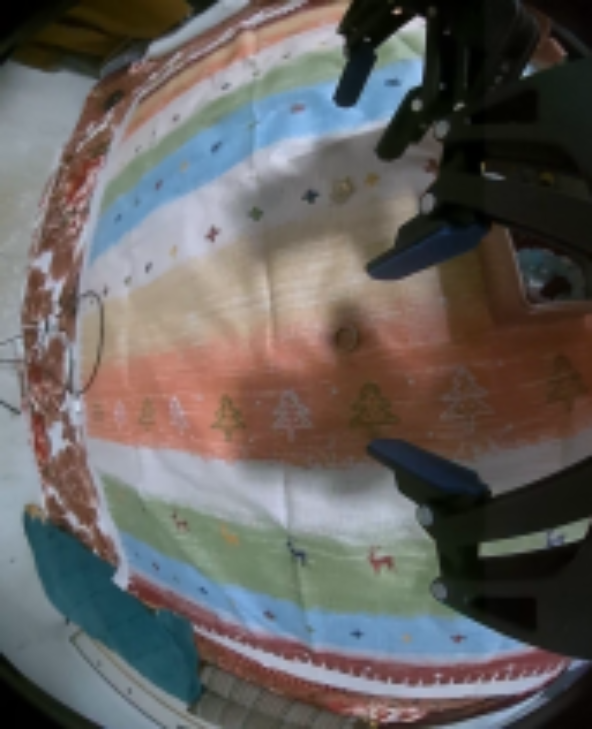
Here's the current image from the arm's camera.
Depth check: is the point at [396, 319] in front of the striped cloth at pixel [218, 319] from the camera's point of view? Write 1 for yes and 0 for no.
1

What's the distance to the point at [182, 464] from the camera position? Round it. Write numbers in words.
twenty-eight centimetres

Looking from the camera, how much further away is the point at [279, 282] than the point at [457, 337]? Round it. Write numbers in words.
six centimetres

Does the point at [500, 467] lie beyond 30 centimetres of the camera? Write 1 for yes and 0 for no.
0

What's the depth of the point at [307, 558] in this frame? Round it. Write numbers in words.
twenty-two centimetres

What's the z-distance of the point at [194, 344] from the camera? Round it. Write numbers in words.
twenty-seven centimetres

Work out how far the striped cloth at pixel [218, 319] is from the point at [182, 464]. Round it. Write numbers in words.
seventeen centimetres

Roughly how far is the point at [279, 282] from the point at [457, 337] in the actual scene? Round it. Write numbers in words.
fifteen centimetres

